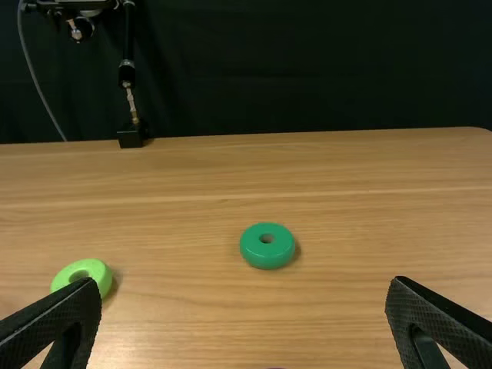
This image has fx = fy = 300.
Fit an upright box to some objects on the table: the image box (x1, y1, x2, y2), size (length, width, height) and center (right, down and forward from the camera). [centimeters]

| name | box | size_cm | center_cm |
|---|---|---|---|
| green ring | [240, 222, 295, 269] | [5.5, 4.9, 2.1] | [2.3, 6.8, 31.6] |

